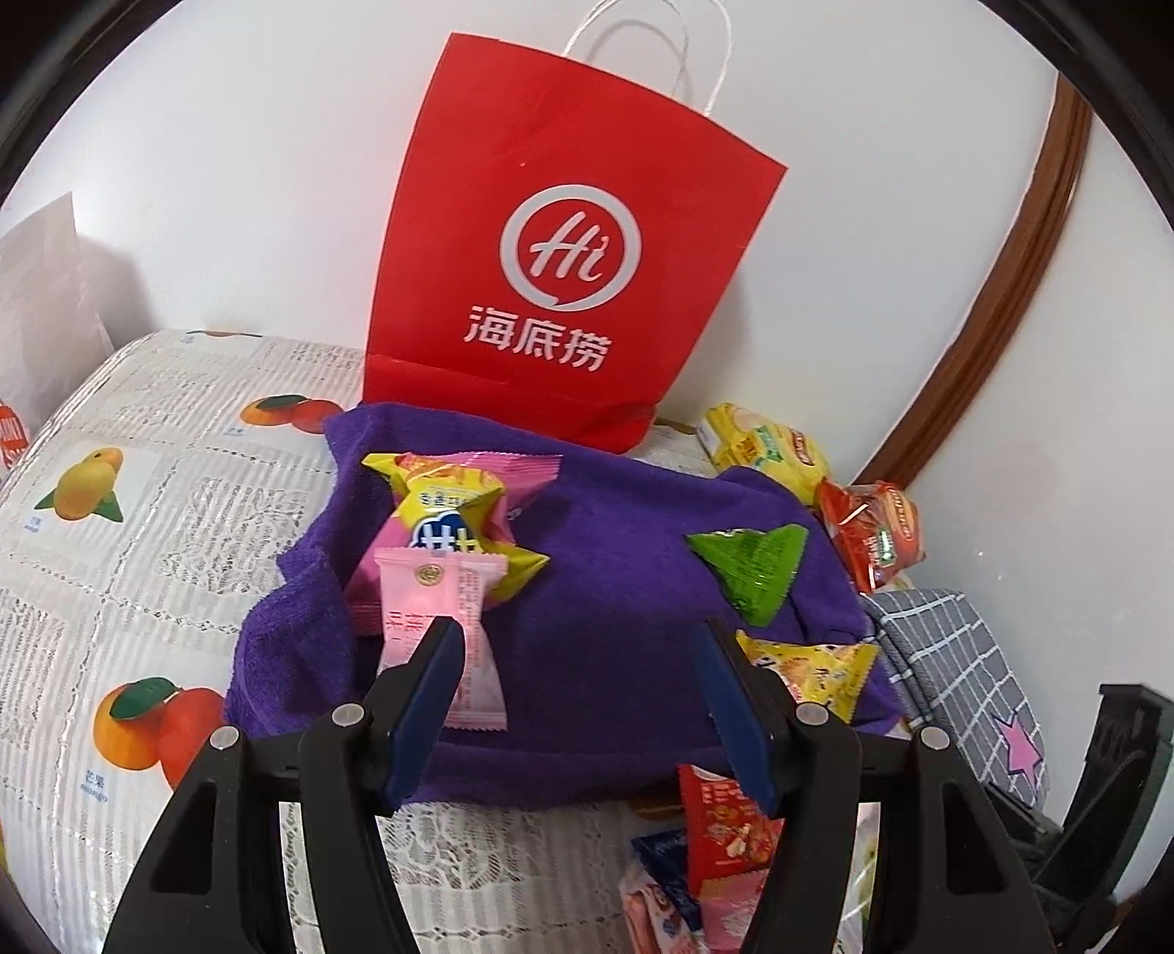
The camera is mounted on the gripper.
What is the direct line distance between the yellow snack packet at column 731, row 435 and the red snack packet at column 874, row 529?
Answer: 175 mm
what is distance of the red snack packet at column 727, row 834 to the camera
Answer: 132 mm
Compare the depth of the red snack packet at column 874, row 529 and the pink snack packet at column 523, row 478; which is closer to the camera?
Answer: the pink snack packet
